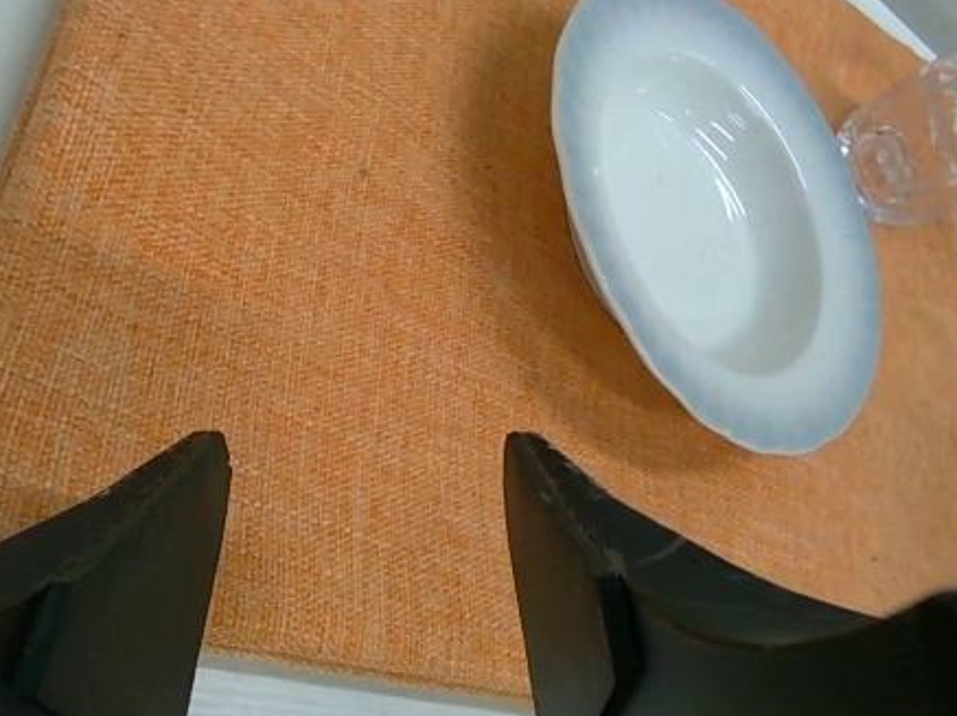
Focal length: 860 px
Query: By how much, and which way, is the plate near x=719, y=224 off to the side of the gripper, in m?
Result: right by 0.131 m
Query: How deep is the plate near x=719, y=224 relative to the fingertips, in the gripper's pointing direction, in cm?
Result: approx. 17.7 cm
